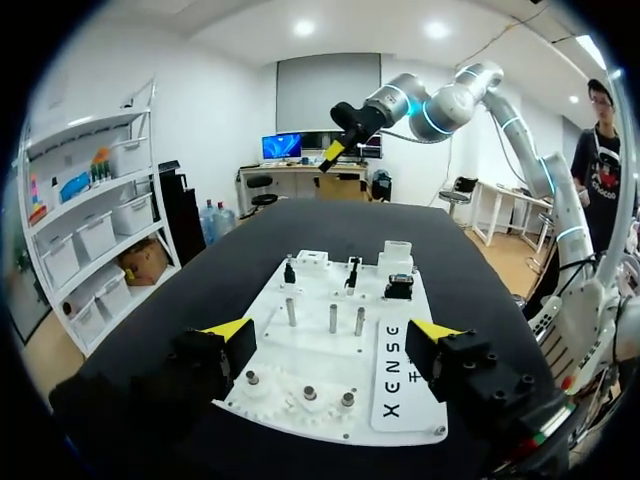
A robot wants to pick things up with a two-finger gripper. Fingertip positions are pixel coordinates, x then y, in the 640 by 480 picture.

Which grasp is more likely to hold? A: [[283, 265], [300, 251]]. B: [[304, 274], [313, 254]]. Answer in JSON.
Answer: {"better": "B", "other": "misses"}

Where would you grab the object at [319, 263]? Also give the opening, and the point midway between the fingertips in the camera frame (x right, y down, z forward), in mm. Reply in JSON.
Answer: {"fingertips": [[288, 263], [336, 260]], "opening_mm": 88, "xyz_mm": [-32, 32, 388]}

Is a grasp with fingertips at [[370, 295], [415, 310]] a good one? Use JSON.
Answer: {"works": false, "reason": "slips"}

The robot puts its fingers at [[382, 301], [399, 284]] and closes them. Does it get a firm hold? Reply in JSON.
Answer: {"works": true}

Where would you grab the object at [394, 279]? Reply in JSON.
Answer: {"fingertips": [[376, 287], [419, 301]]}

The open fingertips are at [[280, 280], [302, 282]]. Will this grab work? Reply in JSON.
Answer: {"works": true}

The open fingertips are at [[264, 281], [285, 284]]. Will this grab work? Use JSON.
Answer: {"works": false, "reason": "finger_hits_object"}

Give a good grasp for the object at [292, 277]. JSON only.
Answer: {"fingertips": [[275, 280], [306, 284]]}

